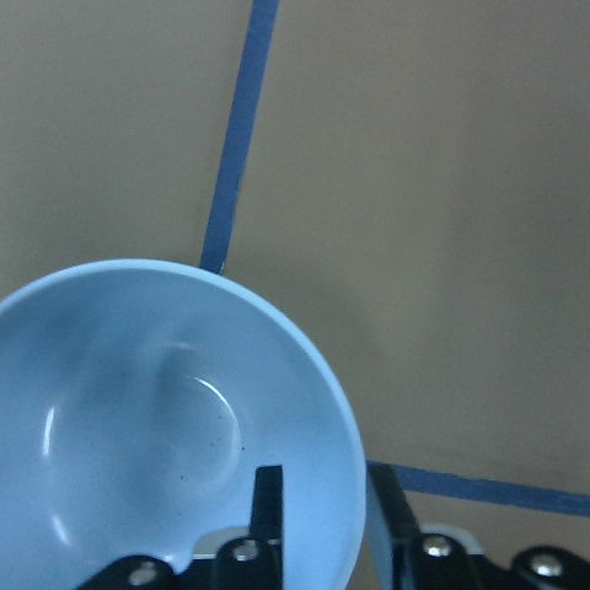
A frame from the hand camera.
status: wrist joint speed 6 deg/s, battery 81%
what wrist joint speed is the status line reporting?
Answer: 6 deg/s
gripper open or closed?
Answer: The gripper is open, with a clear gap between its fingers.
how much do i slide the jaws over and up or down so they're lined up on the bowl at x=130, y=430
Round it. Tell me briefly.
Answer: 7 centimetres to the left and 0 centimetres up.
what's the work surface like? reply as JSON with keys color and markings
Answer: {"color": "brownish grey", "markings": "blue tape lines"}
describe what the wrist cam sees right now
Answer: A smooth, pale blue round container fills the lower left, seen from above, with nothing obvious inside apart from a few tiny dark specks. Strips of blue tape run across the plain brownish-grey surface around it. Two black gripper fingers with silver screws come in from the bottom edge, one on each side of the container's rim.
